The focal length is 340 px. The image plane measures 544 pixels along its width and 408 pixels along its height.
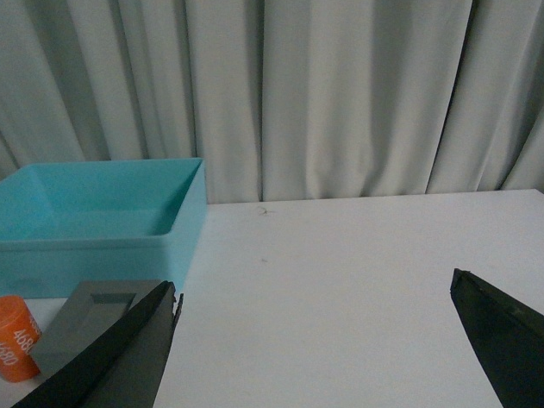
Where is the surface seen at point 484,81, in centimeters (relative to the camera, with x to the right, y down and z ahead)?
(33.8, -19.5, 54.3)

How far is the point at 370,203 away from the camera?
2.152 feet

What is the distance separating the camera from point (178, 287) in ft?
1.503

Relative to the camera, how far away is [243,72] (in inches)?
21.24

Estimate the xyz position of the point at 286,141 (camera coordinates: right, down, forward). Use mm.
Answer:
(25, -108, 593)

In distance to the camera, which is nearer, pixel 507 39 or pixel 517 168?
pixel 507 39

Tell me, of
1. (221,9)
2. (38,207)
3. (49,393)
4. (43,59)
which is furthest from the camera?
(38,207)

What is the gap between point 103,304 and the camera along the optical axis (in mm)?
361

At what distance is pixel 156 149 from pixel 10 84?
23.6cm

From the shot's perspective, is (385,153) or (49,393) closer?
(49,393)

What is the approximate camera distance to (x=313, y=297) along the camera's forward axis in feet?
1.493

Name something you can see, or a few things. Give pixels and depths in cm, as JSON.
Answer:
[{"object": "rectangular-recess cube", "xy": [95, 319], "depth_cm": 34.2}]

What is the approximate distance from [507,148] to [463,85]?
17.8 centimetres

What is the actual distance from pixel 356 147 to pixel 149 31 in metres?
0.381

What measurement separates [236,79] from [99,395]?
1.746 feet

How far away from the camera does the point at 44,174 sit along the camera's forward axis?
0.615 meters

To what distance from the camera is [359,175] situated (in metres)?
0.662

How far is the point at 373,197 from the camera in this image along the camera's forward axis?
26.43 inches
